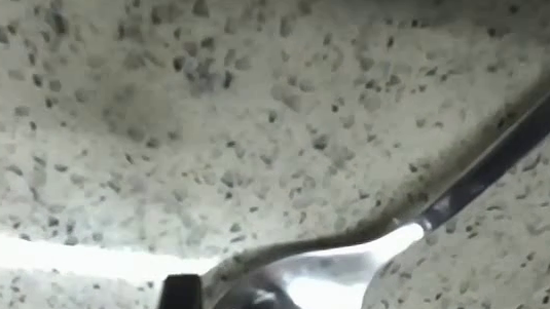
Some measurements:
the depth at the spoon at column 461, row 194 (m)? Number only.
0.196
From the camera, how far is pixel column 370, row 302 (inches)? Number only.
8.2
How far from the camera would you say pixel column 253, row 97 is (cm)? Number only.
18.4
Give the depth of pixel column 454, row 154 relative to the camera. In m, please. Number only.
0.199
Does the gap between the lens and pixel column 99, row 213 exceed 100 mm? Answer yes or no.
Yes.
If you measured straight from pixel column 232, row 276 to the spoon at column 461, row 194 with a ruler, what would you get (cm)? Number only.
6.3
